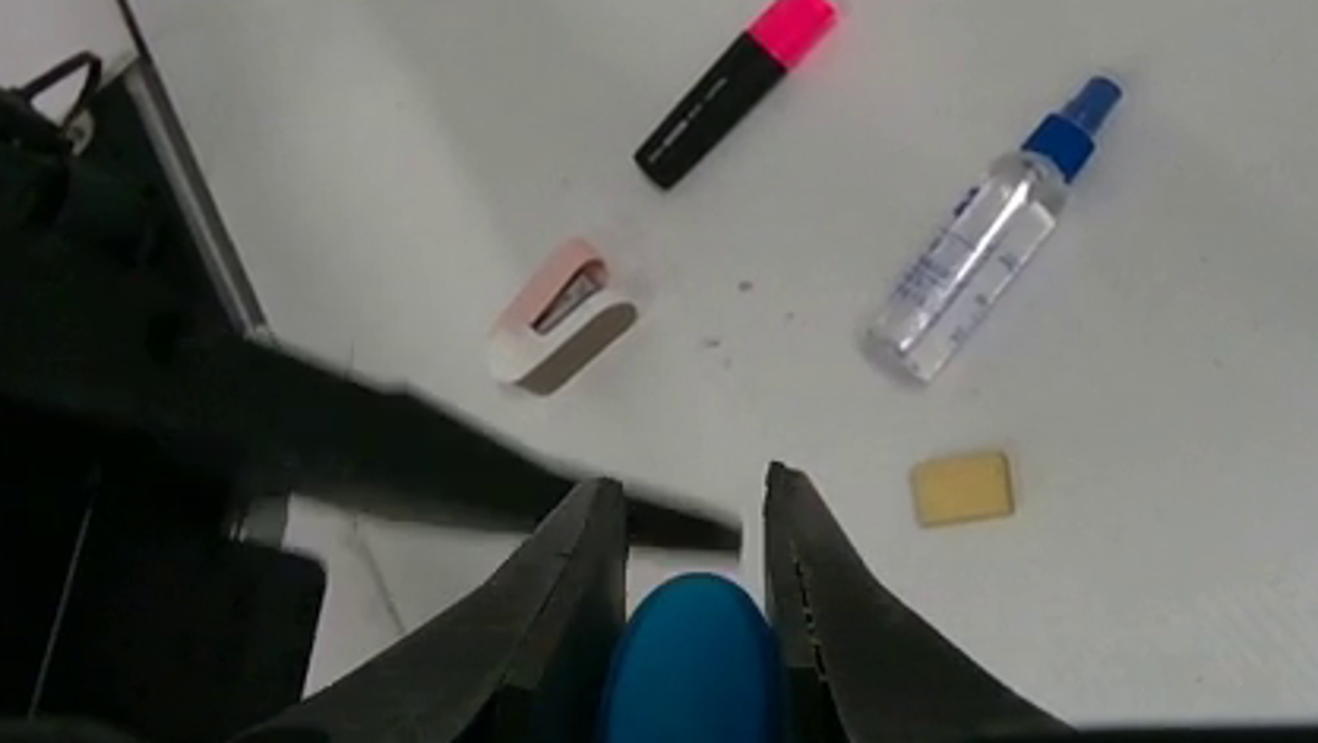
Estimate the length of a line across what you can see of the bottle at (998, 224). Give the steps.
True size ~ 3.2 cm
Endpoints: (964, 198), (1034, 252)
Size in pixels = sqrt((1034 - 964)**2 + (252 - 198)**2) = 88 px
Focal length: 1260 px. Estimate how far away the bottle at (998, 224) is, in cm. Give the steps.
Depth = focal length * true size / size in pixels = 1260 * 3.2 / 88 = 45.8 cm
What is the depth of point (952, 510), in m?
0.444
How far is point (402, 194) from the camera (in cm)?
60.0
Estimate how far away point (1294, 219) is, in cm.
43.5
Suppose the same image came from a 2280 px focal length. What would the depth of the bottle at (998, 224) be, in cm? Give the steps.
Depth = focal length * true size / size in pixels = 2280 * 3.2 / 88 = 82.9 cm
